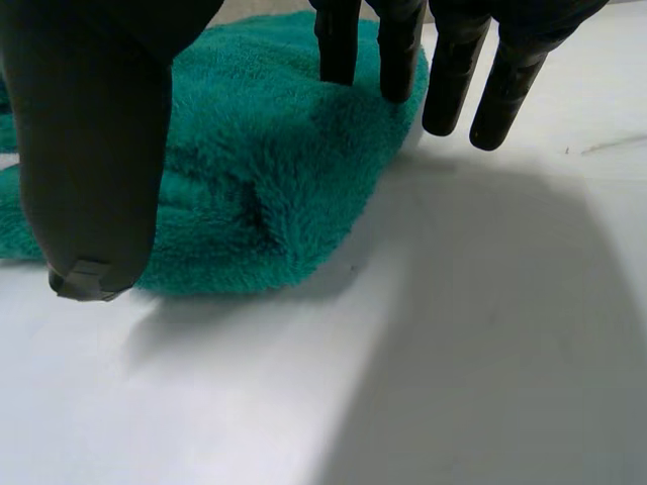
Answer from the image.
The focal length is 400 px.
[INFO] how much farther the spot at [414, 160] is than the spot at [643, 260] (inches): 2.4
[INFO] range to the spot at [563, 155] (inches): 6.6
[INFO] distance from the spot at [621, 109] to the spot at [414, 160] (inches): 4.7
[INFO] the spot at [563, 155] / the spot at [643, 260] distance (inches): 2.7
